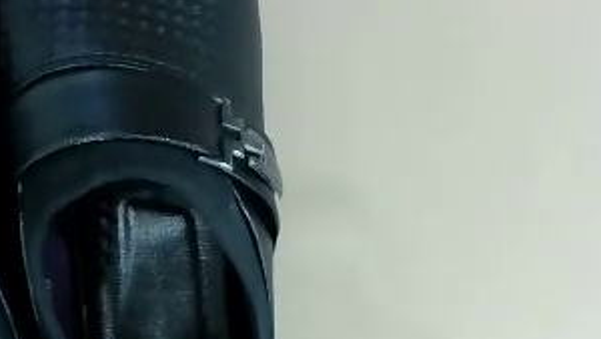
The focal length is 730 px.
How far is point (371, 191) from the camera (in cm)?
28.6
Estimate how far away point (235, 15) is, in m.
0.222
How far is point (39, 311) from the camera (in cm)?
18.8
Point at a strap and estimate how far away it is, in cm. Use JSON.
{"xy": [73, 107], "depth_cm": 17.8}
